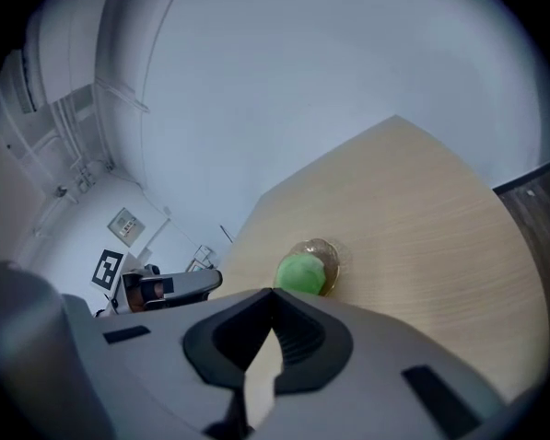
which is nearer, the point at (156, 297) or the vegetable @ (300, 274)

point at (156, 297)

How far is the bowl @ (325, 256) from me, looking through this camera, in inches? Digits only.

10.7

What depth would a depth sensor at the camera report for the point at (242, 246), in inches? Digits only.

25.5

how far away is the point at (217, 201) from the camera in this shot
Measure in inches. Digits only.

51.2

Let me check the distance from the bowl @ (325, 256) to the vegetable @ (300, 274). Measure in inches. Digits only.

2.9

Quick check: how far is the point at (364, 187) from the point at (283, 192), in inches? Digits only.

18.5

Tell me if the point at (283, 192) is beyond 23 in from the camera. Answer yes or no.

Yes

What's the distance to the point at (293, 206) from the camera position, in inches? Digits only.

22.0

